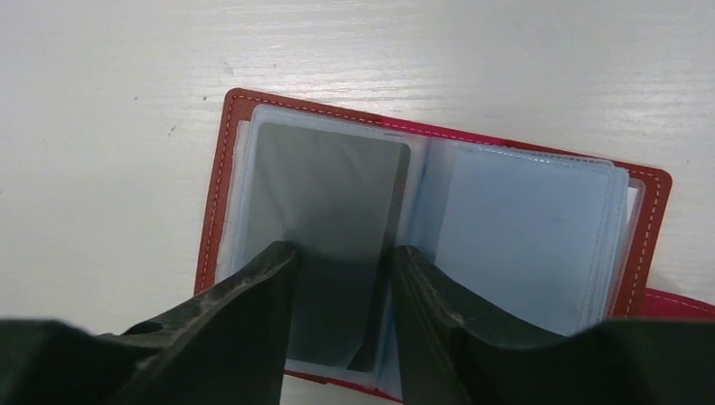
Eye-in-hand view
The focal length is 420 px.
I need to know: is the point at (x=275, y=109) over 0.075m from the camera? yes
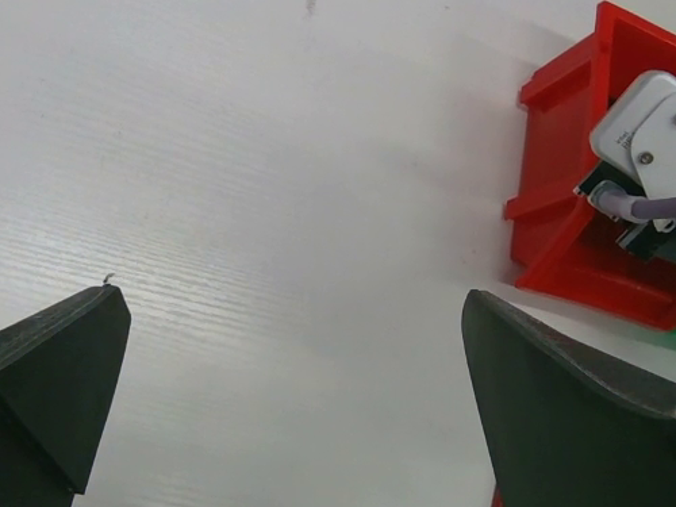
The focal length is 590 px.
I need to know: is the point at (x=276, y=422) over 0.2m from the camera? yes
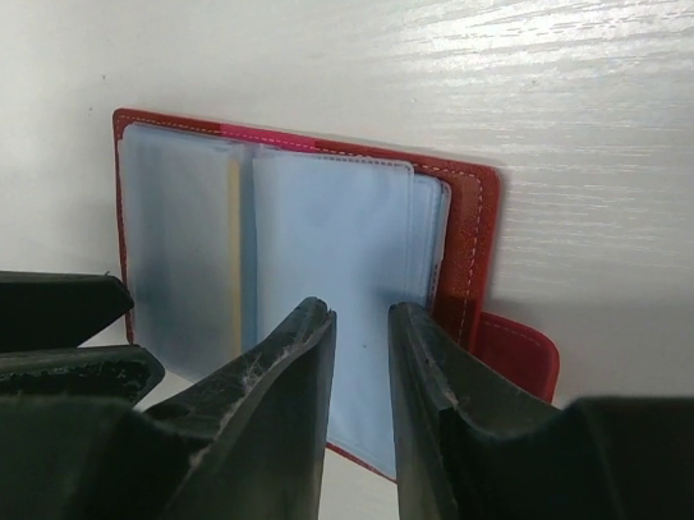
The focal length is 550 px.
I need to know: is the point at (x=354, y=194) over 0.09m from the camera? yes
